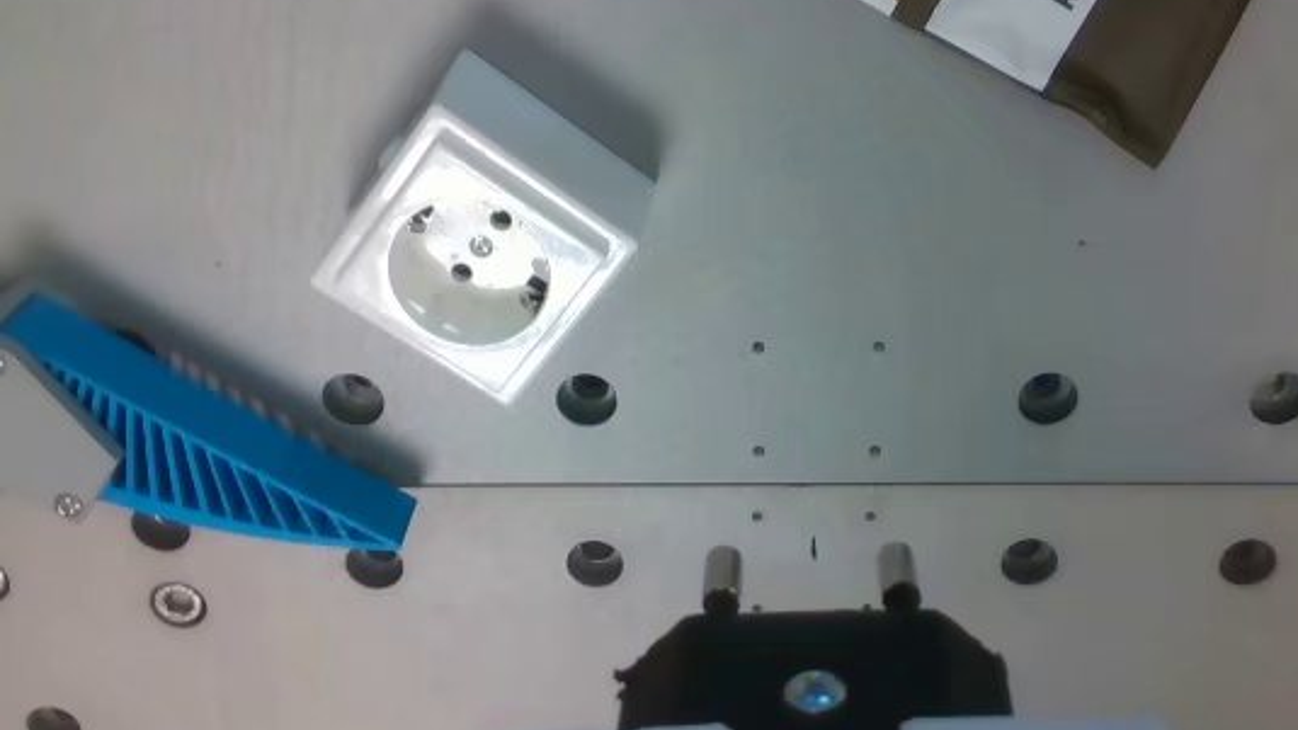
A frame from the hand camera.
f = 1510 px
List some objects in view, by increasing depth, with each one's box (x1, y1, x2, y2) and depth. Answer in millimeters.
- white power socket: [313, 51, 653, 403], 386 mm
- blue plastic part: [0, 293, 415, 551], 413 mm

